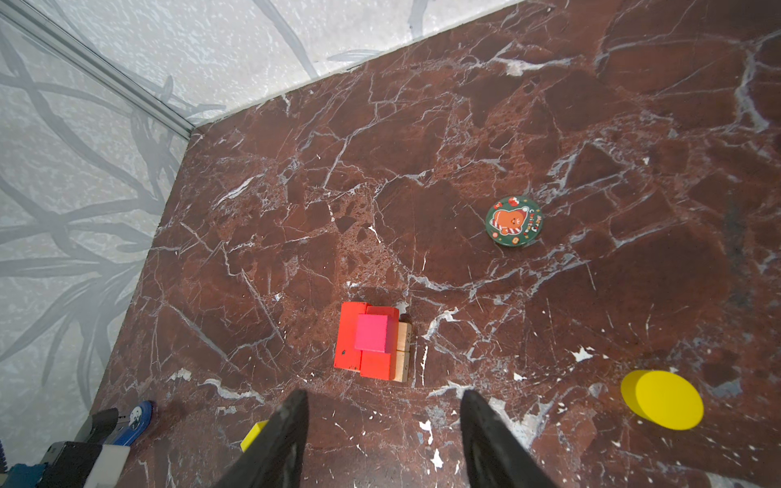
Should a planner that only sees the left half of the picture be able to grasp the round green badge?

No.

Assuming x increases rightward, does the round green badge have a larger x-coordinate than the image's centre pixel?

Yes.

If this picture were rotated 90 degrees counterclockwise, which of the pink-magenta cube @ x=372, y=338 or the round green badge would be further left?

The round green badge.

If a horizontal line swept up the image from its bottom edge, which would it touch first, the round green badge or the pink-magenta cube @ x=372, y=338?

The pink-magenta cube.

